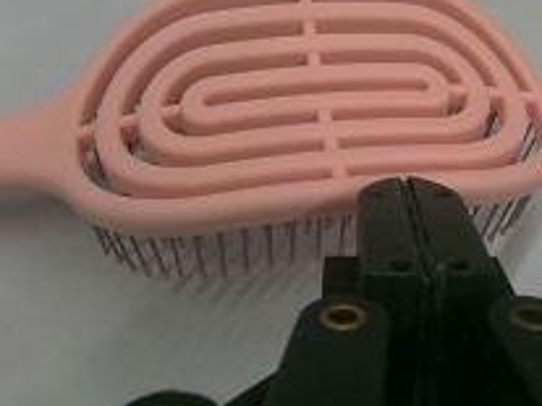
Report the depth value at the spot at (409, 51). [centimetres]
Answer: approx. 12.3cm
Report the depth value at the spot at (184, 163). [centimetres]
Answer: approx. 10.8cm
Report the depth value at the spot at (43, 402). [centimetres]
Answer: approx. 13.1cm
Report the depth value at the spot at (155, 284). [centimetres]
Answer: approx. 14.3cm
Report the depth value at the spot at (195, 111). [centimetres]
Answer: approx. 10.9cm
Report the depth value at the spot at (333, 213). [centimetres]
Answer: approx. 9.9cm
